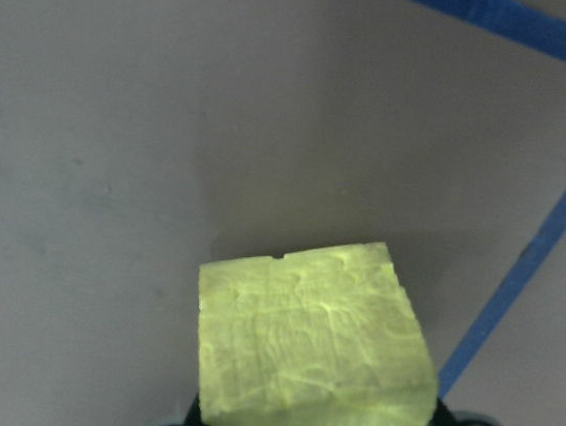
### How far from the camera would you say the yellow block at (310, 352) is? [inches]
4.9

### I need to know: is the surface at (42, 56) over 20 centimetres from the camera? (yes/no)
No

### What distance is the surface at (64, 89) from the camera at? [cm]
13.6

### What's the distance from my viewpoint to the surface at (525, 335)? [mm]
197

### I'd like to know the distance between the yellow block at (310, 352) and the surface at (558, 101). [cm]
10.8

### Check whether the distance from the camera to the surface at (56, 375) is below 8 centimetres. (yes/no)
No

